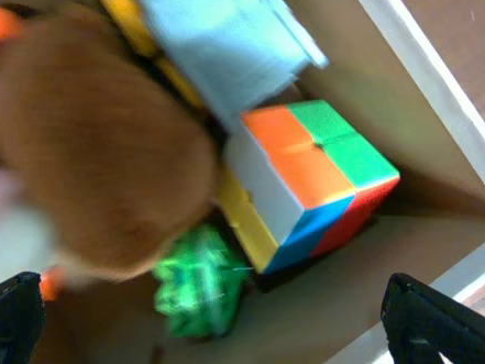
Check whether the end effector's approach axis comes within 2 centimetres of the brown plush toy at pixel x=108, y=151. No.
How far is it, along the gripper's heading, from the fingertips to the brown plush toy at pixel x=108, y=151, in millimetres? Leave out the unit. 32
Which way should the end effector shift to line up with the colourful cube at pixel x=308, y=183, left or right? right
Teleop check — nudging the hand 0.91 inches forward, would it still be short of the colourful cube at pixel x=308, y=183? Yes.
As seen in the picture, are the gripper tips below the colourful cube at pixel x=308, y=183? Yes.
